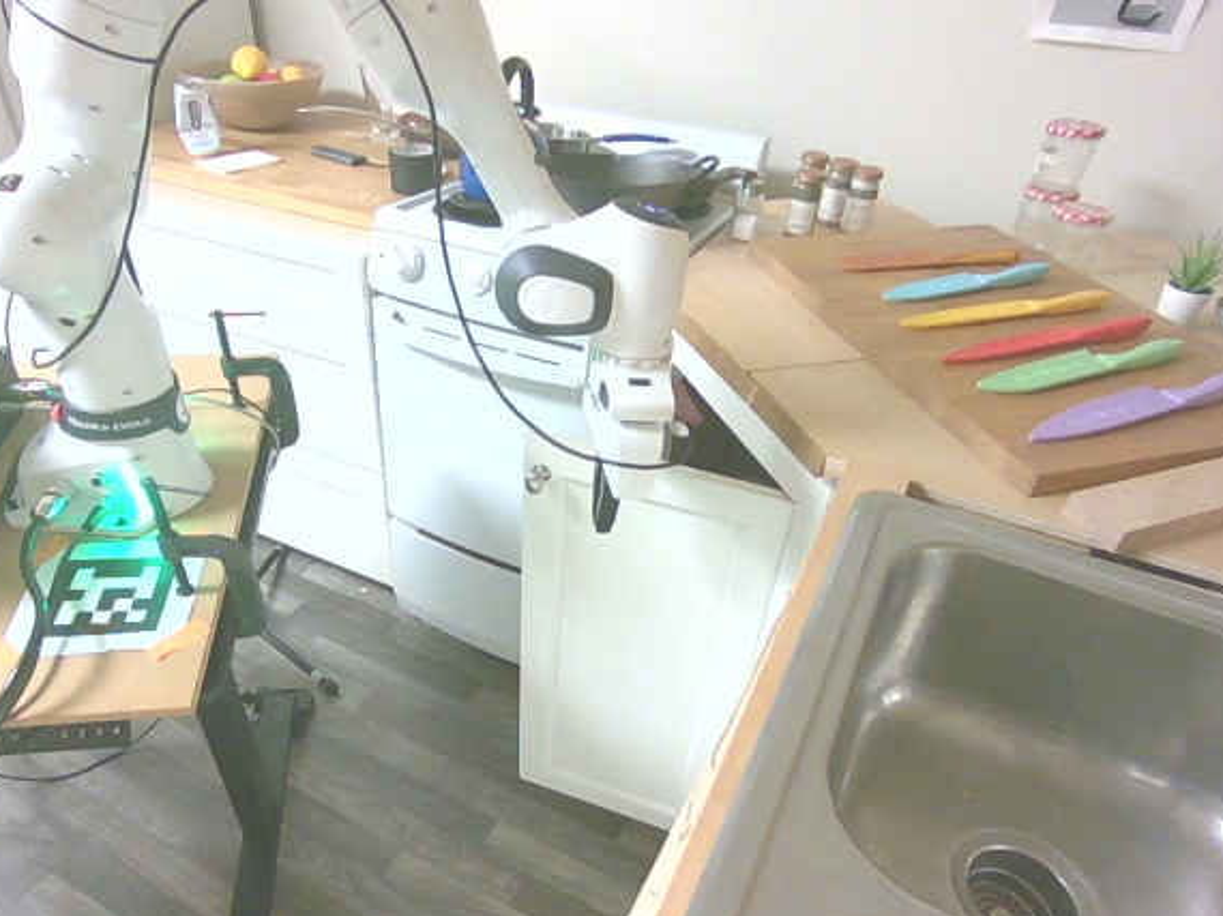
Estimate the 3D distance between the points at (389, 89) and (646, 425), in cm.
36.1
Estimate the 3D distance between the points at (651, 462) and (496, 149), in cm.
33.2
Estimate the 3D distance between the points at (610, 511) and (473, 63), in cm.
45.6
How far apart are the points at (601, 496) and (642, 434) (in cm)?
13.8
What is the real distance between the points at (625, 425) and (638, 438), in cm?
1.7
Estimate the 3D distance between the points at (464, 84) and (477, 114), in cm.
7.1
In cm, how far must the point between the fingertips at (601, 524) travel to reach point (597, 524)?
1.3
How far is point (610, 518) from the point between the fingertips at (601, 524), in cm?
2.0
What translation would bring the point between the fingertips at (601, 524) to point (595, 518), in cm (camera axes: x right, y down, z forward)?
-0.8, -0.7, -1.9
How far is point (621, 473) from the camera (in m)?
0.798
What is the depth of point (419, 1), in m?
0.634
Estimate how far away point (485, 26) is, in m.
0.677
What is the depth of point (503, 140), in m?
0.795
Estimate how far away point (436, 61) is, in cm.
66.0
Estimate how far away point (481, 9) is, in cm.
67.2
